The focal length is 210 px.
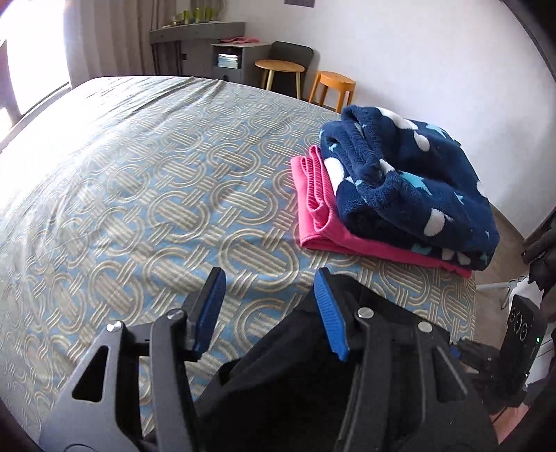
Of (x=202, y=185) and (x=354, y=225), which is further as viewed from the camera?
(x=202, y=185)

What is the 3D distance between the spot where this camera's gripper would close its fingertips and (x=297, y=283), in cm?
10.3

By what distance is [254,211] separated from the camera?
0.895 feet

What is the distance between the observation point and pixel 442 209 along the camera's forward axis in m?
0.170

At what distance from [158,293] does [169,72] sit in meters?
2.651

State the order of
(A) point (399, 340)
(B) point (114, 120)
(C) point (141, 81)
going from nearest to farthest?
1. (A) point (399, 340)
2. (B) point (114, 120)
3. (C) point (141, 81)

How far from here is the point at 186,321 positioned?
2.82 inches

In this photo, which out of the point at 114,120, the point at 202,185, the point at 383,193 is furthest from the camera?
the point at 114,120

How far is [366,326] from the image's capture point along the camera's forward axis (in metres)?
0.067

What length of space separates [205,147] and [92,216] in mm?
222

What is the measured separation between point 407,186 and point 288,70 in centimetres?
153.1

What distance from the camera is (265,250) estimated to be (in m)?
0.242

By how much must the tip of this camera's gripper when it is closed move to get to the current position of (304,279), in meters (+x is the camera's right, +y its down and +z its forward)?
(0.039, 0.031, 0.095)

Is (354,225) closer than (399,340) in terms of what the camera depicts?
No

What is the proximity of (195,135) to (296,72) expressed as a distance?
1465mm

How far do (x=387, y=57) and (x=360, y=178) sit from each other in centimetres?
170.2

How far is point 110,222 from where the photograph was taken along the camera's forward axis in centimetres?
24.0

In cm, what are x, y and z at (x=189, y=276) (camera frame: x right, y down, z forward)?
(-8.6, 6.1, 21.6)

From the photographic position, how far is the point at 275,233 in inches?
10.10

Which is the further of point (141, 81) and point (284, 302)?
point (141, 81)

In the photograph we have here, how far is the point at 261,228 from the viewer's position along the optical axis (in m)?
0.259

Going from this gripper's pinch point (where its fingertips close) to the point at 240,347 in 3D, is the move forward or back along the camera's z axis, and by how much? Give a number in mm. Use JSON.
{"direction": "forward", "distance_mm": 49}

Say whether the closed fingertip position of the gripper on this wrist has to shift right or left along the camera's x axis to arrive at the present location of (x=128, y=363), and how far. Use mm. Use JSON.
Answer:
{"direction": "left", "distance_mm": 49}

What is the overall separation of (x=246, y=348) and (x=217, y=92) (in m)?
0.566

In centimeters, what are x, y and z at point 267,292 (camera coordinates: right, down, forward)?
(-0.1, 7.6, 21.4)

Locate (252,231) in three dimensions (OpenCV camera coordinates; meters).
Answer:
(-0.020, 0.014, 0.256)

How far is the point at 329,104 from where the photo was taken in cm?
158.1
